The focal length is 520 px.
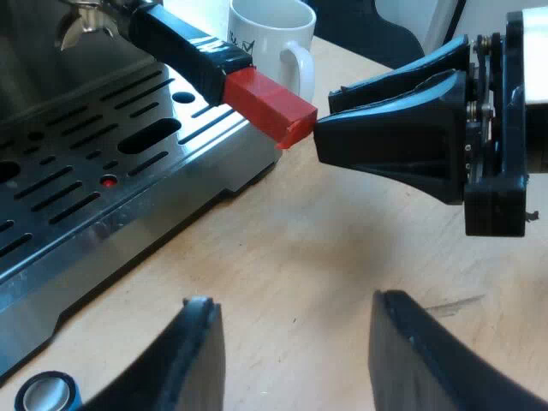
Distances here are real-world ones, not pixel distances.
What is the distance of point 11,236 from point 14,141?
0.296 feet

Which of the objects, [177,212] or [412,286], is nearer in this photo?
[177,212]

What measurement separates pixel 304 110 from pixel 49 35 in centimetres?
21.6

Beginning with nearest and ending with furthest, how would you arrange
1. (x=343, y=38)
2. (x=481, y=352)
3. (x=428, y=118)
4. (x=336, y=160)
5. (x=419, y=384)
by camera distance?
(x=419, y=384), (x=428, y=118), (x=336, y=160), (x=481, y=352), (x=343, y=38)

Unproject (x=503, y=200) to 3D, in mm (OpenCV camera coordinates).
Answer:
(76, -6, 180)

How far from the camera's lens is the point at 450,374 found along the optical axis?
0.081 metres

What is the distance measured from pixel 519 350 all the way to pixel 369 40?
834 mm

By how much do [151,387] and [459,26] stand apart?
4.576ft

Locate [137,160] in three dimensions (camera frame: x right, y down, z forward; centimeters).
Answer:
(-9.8, -4.0, 35.4)

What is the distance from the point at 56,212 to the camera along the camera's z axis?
30.9 centimetres

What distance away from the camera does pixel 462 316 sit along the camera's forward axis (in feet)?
1.227

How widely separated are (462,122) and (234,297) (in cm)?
20.5

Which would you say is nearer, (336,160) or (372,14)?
(336,160)

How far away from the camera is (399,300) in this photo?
10.9 cm

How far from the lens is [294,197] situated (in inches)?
17.33

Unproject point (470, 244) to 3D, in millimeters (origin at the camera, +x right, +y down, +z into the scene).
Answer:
(156, 21, 431)

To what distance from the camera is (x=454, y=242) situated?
0.429 metres

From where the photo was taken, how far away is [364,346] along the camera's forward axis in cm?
34.2

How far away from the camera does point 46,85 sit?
376mm

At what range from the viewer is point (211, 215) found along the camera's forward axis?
1.341 ft

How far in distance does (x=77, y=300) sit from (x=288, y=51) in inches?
10.97

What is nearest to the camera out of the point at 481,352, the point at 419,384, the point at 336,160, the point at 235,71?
the point at 419,384

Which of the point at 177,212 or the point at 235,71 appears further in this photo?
the point at 177,212
